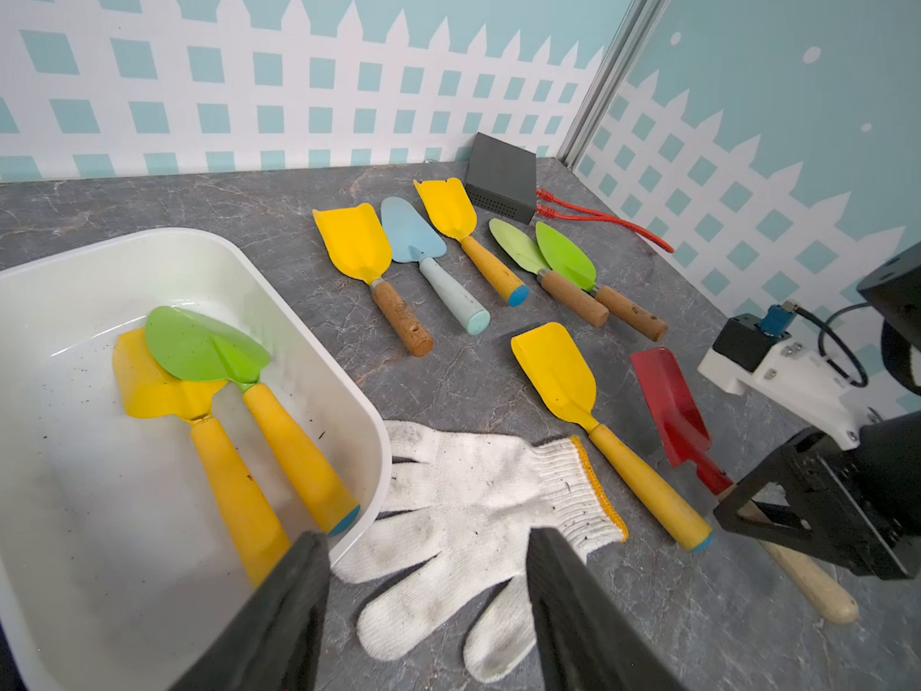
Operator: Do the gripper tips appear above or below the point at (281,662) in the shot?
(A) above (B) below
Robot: (A) above
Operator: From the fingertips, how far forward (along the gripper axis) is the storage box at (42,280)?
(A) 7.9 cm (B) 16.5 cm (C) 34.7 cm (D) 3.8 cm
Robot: (B) 16.5 cm
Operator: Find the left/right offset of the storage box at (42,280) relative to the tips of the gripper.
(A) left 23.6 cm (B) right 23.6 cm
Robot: (A) left 23.6 cm
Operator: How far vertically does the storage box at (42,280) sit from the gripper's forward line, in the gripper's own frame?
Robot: Up 0.8 cm.
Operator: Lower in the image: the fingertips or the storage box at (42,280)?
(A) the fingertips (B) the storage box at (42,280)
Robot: (A) the fingertips
